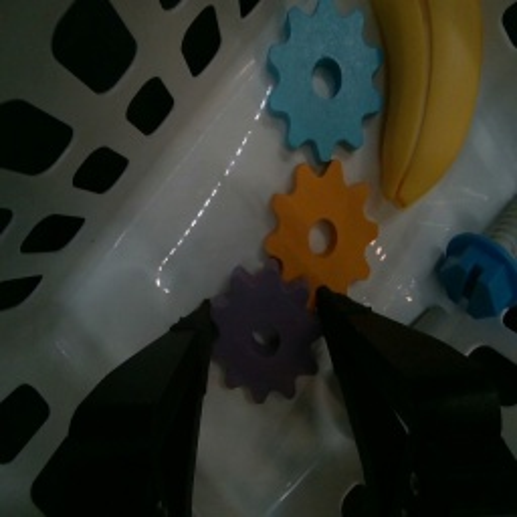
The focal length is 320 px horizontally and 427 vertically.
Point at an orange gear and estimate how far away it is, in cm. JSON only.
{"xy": [316, 198], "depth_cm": 14.5}
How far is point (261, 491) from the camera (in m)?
0.172
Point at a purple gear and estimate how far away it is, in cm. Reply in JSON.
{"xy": [261, 305], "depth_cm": 13.7}
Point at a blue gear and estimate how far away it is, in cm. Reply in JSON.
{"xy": [326, 39], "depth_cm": 13.9}
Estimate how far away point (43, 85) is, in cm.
7.2
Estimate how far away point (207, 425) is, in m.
0.165
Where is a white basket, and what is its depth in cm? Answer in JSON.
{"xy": [188, 202], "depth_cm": 15.0}
